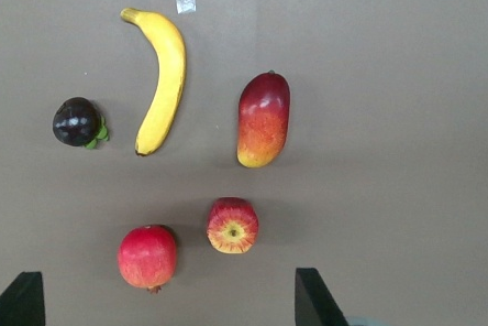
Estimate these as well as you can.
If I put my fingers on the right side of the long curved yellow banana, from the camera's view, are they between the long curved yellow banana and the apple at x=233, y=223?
yes
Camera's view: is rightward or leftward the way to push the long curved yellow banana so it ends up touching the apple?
rightward
